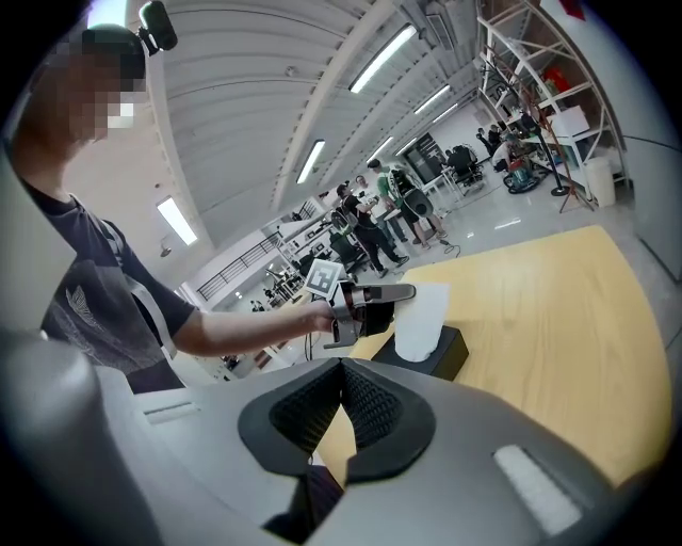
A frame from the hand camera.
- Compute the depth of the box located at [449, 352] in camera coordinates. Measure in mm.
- roughly 193 mm
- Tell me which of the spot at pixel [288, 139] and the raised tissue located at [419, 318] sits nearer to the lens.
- the raised tissue located at [419, 318]
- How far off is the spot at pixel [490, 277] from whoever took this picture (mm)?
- roughly 299 mm
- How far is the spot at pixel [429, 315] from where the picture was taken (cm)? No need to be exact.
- roughly 23 cm
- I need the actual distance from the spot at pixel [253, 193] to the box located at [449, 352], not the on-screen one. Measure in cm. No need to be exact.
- roughly 376 cm
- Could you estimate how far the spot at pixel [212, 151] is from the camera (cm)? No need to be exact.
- roughly 139 cm
